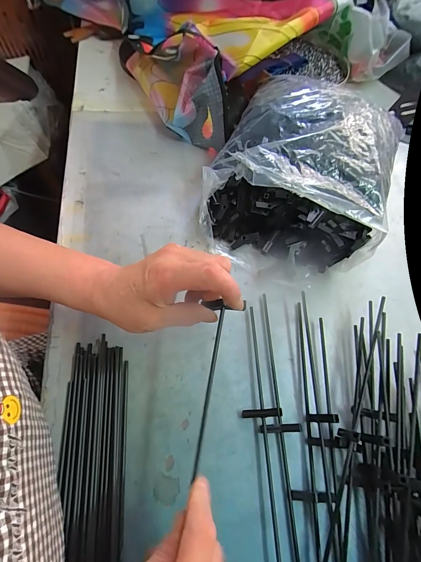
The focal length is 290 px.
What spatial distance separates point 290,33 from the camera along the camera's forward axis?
44.7cm

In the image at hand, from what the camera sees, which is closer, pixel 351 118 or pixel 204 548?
pixel 204 548

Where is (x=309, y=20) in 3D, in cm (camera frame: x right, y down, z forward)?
(15.9, -41.8, 46.3)

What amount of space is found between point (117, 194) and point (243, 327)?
0.26 m

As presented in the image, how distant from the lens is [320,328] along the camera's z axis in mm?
356

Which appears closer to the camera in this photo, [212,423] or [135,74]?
[212,423]

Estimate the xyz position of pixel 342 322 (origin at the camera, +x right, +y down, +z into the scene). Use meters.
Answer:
(0.169, 0.053, 0.371)

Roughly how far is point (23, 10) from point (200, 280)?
2.624 feet

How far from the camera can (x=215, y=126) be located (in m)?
0.43

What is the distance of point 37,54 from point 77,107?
38.3 centimetres

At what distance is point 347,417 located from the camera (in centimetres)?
32.1

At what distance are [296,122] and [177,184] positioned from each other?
0.18 m

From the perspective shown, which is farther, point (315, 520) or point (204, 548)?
point (315, 520)

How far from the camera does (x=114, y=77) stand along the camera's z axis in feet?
1.75

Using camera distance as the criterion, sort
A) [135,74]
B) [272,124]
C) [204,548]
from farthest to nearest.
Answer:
[135,74] > [272,124] > [204,548]

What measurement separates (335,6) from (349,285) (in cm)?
47.9

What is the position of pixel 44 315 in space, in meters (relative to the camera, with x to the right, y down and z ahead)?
(-0.300, 0.062, 0.521)

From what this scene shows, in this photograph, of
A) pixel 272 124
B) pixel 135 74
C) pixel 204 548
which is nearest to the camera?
pixel 204 548

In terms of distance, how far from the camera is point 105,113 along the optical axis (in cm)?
48.7

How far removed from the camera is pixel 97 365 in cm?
31.2

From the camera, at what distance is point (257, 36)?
1.452 feet

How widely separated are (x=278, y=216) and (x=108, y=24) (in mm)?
528

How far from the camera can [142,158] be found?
45.2cm
